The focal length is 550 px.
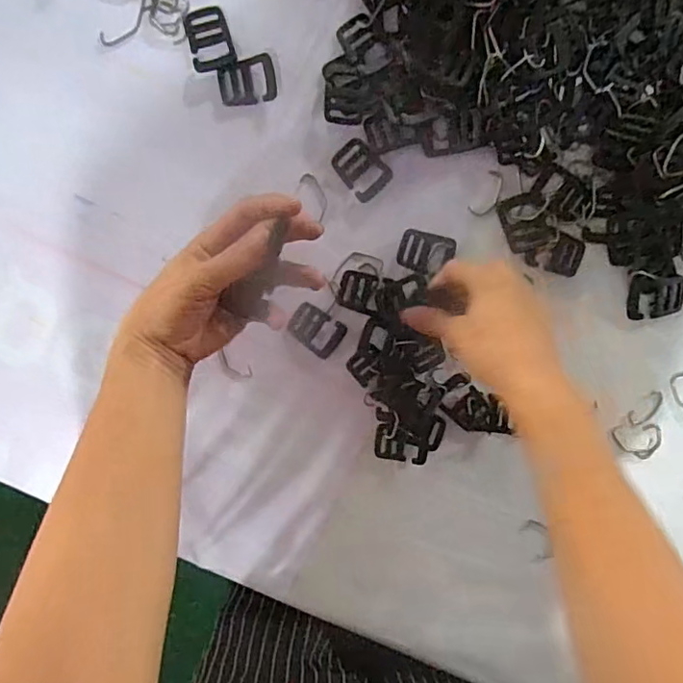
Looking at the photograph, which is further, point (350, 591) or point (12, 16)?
point (350, 591)

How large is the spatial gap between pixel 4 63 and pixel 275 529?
42.2cm

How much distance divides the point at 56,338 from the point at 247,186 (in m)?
0.198

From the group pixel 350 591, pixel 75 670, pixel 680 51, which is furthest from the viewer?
pixel 350 591

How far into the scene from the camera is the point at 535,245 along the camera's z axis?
0.436 m

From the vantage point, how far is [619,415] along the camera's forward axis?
46.1cm

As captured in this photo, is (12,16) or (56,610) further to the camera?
(12,16)

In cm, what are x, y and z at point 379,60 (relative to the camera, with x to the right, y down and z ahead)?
(2.8, -20.6, 40.6)

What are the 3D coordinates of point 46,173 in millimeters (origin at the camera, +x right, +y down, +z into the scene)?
(-225, -128, 418)

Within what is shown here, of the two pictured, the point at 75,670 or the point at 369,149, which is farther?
the point at 369,149

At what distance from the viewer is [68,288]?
43.4 cm

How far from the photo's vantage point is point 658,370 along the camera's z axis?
1.506ft

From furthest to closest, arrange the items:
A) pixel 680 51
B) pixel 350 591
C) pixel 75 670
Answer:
pixel 350 591
pixel 680 51
pixel 75 670

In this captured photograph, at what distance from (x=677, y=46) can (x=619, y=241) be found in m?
0.137

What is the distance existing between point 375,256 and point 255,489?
0.220 metres

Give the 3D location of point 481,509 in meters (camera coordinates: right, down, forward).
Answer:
(0.119, 0.143, 0.473)

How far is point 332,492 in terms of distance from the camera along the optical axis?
0.473 meters

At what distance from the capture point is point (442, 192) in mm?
431

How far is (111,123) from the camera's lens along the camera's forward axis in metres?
0.417

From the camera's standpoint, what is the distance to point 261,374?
1.485ft

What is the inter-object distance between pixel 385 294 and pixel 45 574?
291 millimetres

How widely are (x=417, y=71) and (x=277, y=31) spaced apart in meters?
0.108

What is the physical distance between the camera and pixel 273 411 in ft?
1.513
